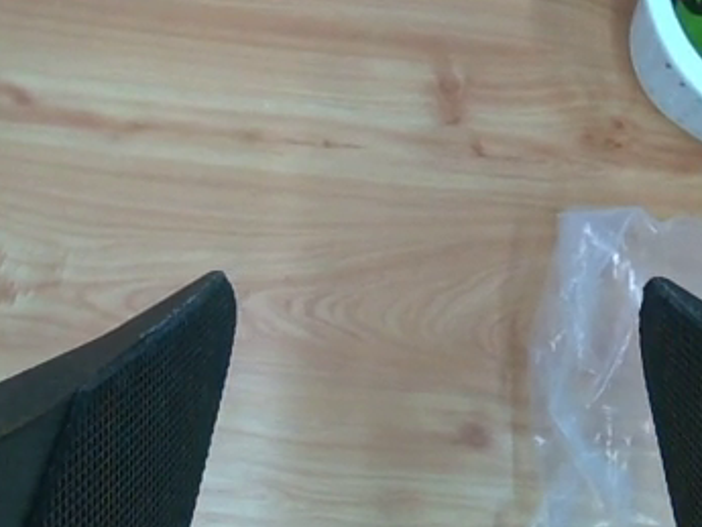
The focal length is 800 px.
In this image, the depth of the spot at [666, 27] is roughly 31.9 cm.
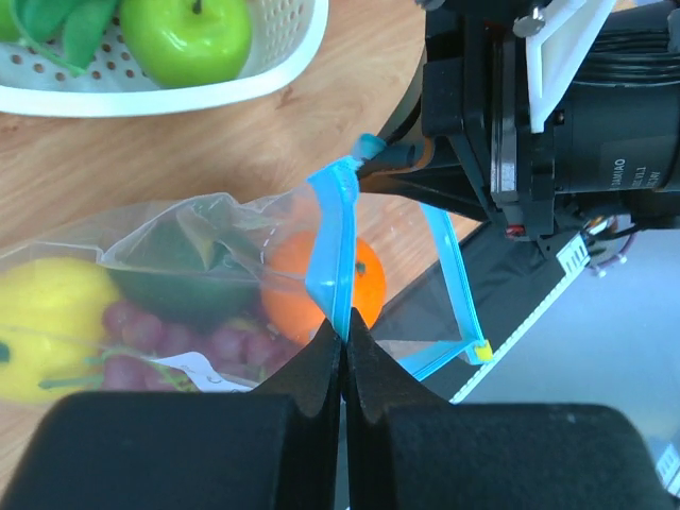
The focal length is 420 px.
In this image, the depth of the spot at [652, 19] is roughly 11.6 cm.
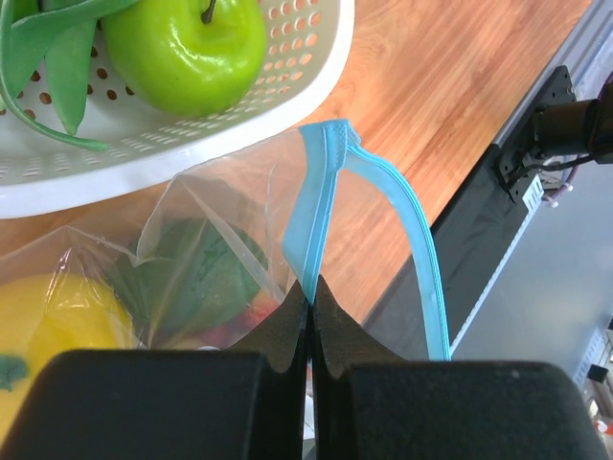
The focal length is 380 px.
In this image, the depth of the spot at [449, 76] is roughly 38.1 cm.
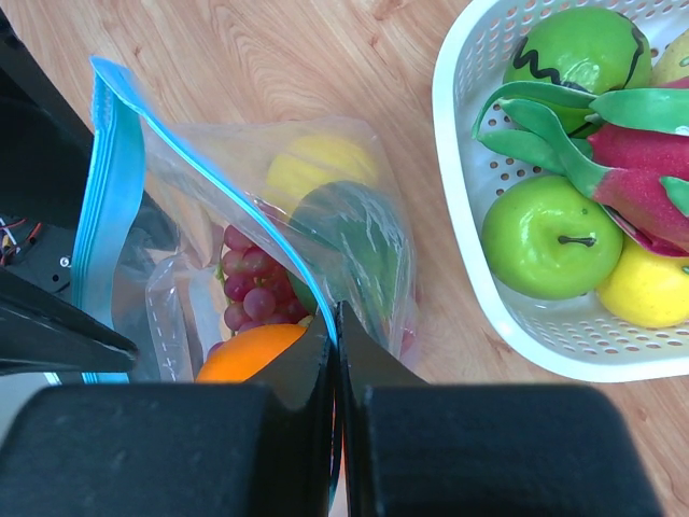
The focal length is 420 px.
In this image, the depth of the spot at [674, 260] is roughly 22.8 cm.
